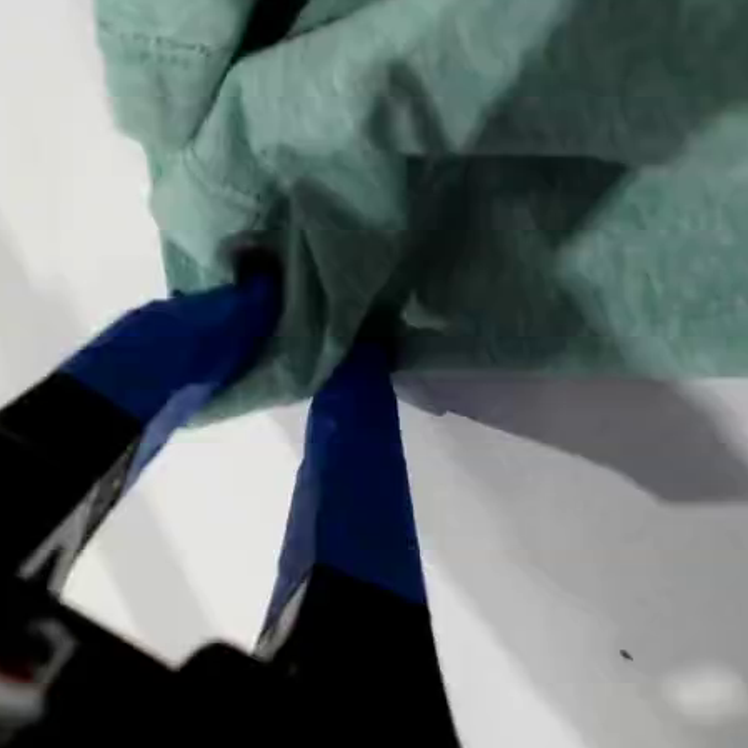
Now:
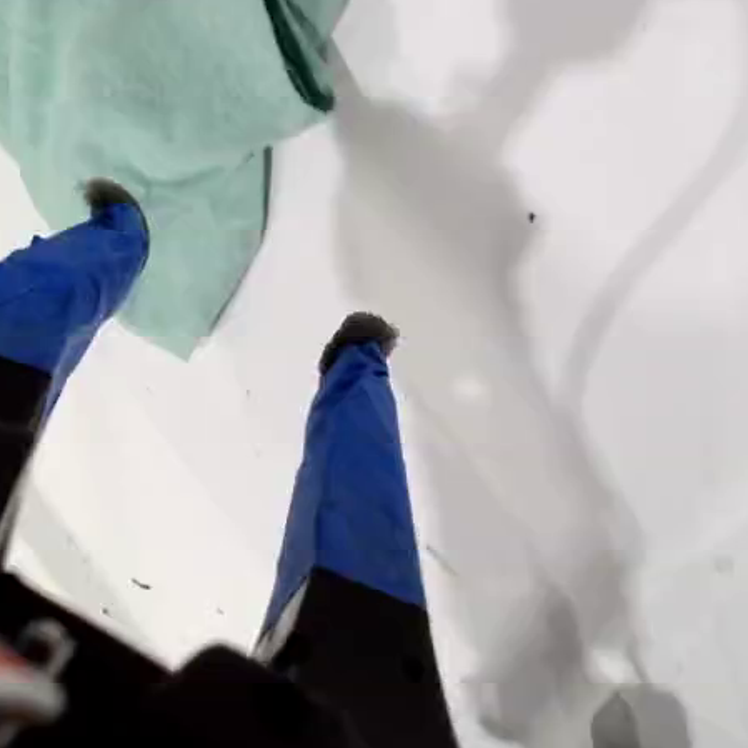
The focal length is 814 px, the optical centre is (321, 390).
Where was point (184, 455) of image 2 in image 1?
out of view
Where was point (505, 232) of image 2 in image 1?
out of view
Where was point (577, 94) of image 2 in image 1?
out of view
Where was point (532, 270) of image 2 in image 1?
out of view
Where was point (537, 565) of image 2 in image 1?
out of view
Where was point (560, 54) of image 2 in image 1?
out of view
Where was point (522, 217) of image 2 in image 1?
out of view
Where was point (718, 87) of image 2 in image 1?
out of view
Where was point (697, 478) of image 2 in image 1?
out of view
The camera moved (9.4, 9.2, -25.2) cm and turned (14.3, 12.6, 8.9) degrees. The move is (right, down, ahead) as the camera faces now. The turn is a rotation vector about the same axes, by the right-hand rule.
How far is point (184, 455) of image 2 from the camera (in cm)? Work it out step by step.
In image 1: out of view, so can't triangulate
Depth by eye ≈ 37.3 cm
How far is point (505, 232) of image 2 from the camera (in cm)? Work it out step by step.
In image 1: out of view, so can't triangulate
Depth by eye ≈ 28.5 cm
